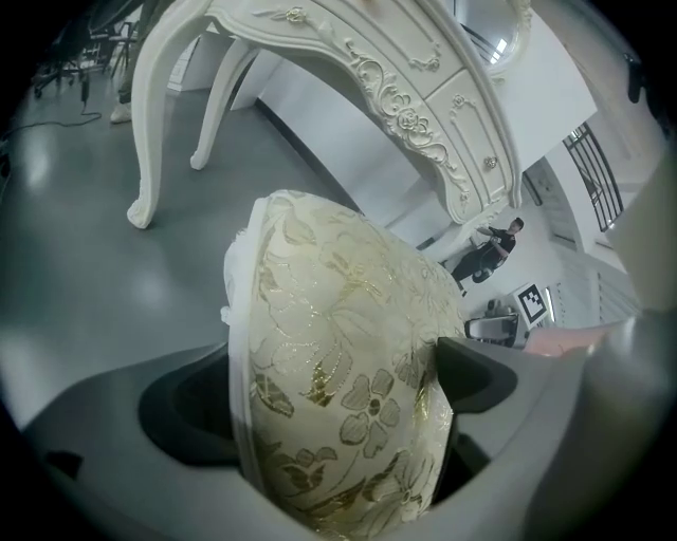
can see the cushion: 1.
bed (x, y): Not in frame.
